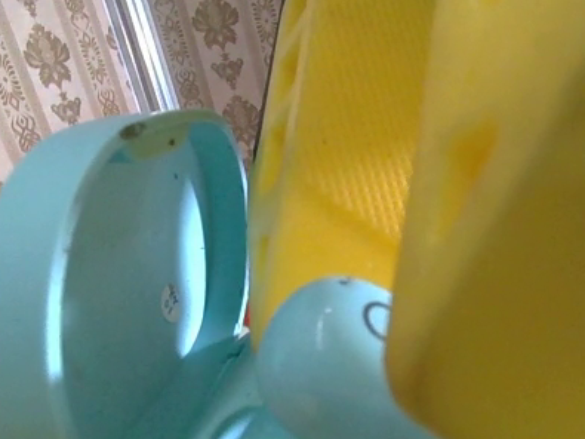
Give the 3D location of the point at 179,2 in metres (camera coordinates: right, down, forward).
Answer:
(-0.147, -0.285, 0.780)

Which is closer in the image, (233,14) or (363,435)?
(363,435)

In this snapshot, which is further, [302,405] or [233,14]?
[233,14]

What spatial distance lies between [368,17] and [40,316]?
0.167 feet

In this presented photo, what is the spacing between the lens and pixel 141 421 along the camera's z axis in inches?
2.59

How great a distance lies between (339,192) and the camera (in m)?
0.067

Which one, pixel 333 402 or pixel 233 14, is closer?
pixel 333 402

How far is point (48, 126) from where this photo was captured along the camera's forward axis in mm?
682

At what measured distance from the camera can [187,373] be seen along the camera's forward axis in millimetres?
78

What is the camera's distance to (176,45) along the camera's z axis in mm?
805

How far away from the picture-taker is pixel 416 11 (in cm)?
7.4

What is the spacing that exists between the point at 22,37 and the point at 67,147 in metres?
0.690

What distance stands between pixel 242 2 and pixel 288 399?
0.763 metres

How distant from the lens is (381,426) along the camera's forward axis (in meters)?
0.044

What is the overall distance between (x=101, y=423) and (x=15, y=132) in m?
0.656

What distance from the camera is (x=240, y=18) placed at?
758mm

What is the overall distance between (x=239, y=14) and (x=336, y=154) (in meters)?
0.738

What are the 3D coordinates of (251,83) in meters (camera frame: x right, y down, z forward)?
(-0.054, -0.182, 0.789)

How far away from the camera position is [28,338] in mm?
47

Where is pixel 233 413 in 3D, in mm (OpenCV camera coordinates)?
(-7, 22, 65)
